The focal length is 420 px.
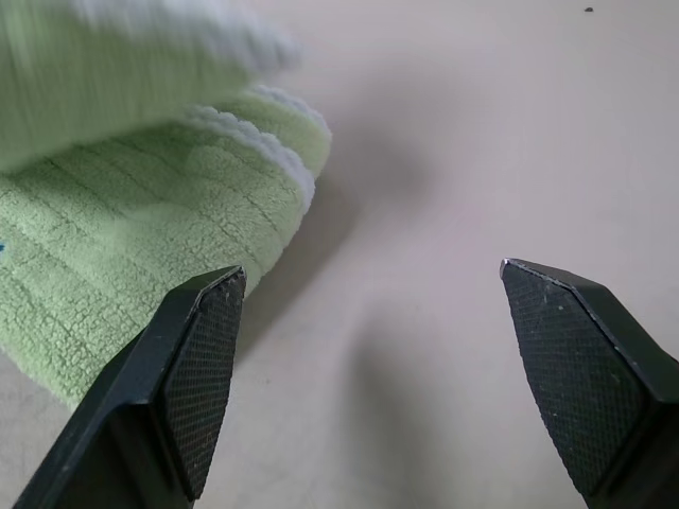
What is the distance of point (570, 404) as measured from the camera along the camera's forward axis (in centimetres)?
7.3

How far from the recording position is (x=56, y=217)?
11.9 centimetres

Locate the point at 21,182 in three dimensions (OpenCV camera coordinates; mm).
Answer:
(-94, -21, 124)

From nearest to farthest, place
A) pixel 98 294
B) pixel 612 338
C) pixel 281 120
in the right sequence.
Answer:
pixel 612 338 < pixel 98 294 < pixel 281 120

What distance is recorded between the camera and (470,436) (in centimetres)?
11.5

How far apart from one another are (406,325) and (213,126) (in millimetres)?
87

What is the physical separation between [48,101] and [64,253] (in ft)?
0.147

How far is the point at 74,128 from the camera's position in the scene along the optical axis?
0.095 m

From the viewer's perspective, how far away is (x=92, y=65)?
0.266 ft

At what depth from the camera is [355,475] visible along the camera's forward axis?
0.108 meters

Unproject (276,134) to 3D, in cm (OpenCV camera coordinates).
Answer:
(-1.9, -3.9, 13.6)

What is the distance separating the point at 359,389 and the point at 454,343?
0.110ft

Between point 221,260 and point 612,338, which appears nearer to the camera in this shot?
point 612,338

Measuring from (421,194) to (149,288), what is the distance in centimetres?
10.4

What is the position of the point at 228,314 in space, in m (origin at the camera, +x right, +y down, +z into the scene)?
(-0.023, 0.013, 0.093)

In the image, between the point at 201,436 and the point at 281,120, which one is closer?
the point at 201,436

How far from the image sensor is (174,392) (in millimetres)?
61

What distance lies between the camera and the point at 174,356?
0.063 metres

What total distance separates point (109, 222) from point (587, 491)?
0.126m

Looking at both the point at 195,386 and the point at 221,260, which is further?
the point at 221,260

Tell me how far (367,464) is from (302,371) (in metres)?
0.031

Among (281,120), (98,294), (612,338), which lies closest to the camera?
(612,338)

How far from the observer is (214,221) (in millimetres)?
116
